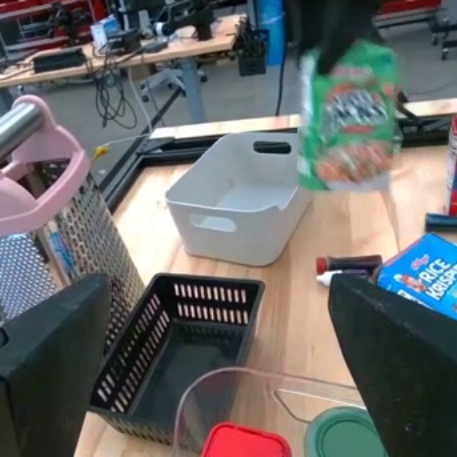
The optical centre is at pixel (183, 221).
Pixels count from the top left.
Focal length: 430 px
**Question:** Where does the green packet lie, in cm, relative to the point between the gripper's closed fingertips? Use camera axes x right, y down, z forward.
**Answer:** (13.9, -10.1, 27.6)

